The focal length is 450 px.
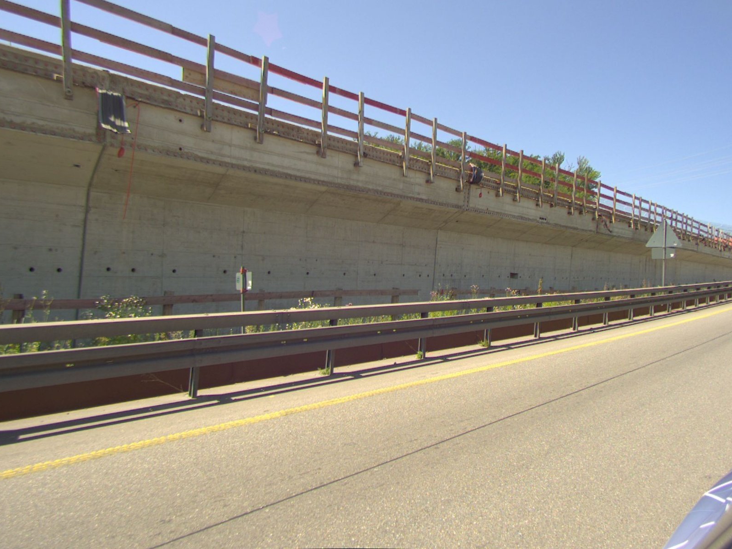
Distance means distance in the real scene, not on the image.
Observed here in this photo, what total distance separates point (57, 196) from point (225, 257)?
330 centimetres

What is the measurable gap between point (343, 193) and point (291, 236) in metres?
1.65

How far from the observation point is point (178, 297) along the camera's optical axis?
785 cm

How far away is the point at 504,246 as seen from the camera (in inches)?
689

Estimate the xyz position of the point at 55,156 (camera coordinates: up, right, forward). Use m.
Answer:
(1.86, -5.09, 7.30)

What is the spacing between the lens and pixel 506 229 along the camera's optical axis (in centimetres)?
1682

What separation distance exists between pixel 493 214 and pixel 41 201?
1235 cm

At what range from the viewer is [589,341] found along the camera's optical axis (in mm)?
9673

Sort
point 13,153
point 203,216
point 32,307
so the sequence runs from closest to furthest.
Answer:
point 32,307
point 13,153
point 203,216

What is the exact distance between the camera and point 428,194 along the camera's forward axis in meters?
12.8

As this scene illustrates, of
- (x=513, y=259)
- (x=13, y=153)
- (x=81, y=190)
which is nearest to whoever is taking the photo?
(x=13, y=153)

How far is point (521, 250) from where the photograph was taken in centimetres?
1838

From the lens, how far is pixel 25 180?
7551 mm

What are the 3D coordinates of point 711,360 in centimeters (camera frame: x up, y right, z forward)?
(-138, 574, 772)

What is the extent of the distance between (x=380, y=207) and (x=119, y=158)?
648 centimetres

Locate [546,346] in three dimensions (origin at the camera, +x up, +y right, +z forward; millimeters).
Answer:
(-1376, 3599, 9190)

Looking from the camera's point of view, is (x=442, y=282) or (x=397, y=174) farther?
(x=442, y=282)

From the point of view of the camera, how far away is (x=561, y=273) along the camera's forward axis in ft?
68.1

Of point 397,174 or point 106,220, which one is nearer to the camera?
point 106,220

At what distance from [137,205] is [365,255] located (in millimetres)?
6038

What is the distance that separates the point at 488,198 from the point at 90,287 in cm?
1146

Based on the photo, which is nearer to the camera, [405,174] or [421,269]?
[405,174]

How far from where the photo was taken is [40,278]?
25.5ft
